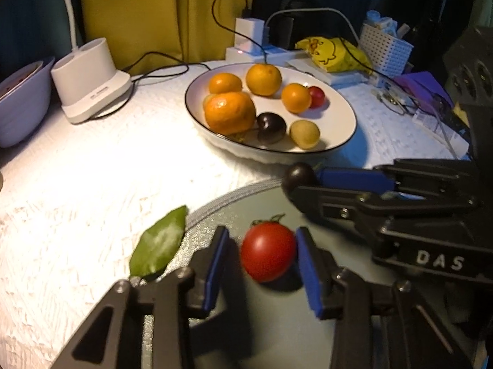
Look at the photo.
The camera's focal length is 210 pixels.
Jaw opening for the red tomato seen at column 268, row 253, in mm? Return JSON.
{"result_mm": 31}
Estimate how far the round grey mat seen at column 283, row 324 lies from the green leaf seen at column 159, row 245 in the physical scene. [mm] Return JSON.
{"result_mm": 88}
